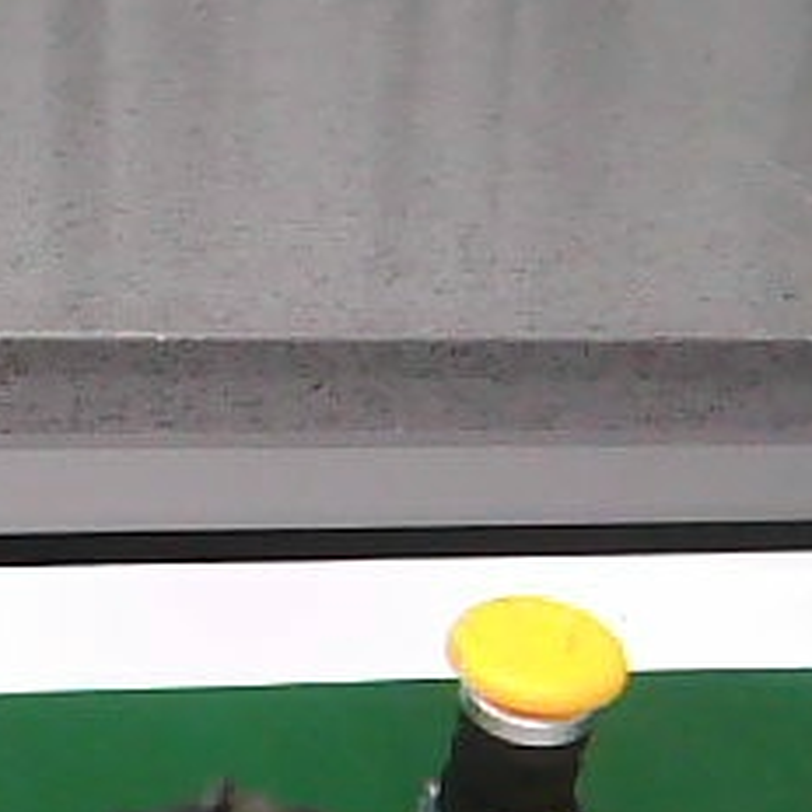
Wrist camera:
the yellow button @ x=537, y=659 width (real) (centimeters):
3.7
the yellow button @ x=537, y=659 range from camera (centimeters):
35.4
